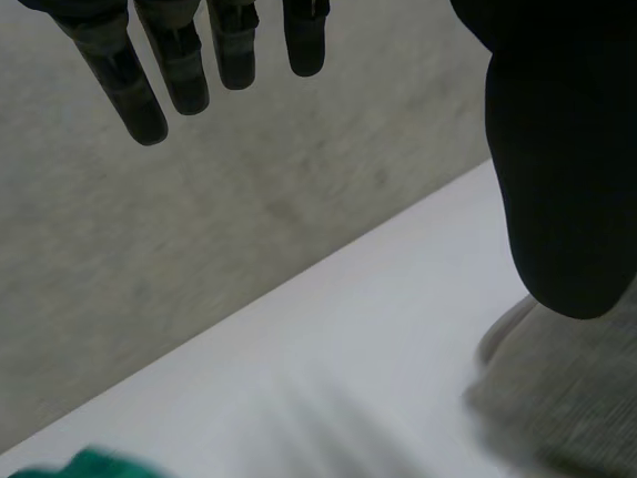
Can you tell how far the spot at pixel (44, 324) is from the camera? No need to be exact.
About 58 cm.
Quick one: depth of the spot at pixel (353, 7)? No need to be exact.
About 70 cm.
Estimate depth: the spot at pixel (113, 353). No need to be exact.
About 61 cm.
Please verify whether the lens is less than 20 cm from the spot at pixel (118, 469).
No.
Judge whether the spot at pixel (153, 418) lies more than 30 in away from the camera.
No.
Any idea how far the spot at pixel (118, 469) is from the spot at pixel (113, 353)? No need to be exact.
About 28 cm.
